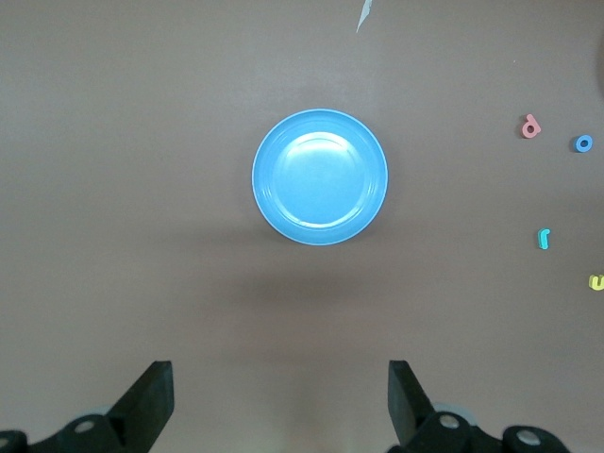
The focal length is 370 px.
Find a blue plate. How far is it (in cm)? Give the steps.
Position in the image: (319, 172)
Edges: (252, 177), (387, 177)
Span in pixels = 387 − 252 = 135 px
Actual span ≈ 19.6 cm
Distance from the camera = focal length × actual span ÷ span in pixels = 370 × 19.6 ÷ 135 = 53.7 cm
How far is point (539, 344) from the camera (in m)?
0.617
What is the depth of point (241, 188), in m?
0.553
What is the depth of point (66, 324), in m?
0.589
